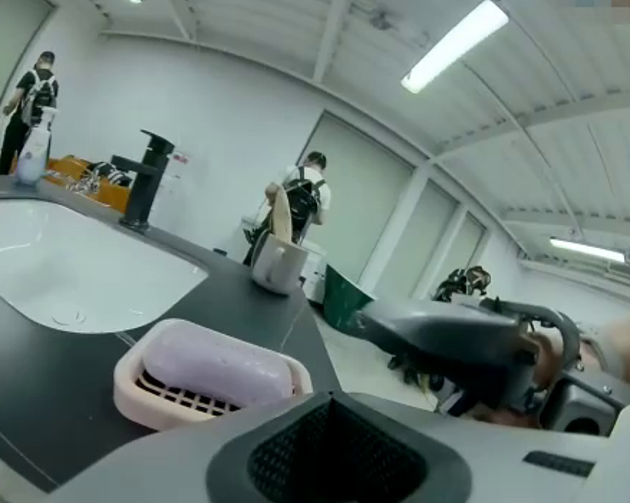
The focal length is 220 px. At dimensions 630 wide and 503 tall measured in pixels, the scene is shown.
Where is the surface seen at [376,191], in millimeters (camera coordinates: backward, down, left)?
(-3254, -950, -942)

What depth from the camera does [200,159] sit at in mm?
2707

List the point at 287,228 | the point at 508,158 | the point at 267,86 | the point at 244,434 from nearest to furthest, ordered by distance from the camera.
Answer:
the point at 244,434 < the point at 287,228 < the point at 508,158 < the point at 267,86

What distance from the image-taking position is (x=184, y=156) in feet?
8.039

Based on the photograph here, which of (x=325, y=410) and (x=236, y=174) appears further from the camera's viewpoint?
(x=236, y=174)

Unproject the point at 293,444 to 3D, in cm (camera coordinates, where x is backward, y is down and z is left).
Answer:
(-6.5, 7.6, 1.0)

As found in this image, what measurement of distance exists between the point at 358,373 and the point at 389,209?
248.7 cm

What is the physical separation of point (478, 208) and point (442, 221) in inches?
32.09

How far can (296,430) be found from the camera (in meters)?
0.068

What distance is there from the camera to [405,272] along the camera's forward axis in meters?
3.481

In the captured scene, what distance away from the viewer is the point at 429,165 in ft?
10.461

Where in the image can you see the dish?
[208, 376]

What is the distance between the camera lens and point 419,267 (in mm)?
3501

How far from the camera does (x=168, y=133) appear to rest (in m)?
2.578

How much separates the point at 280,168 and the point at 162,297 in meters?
2.952

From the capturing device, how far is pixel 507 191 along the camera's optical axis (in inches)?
107.36

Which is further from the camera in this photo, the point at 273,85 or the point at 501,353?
the point at 273,85

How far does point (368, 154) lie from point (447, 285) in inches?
89.33
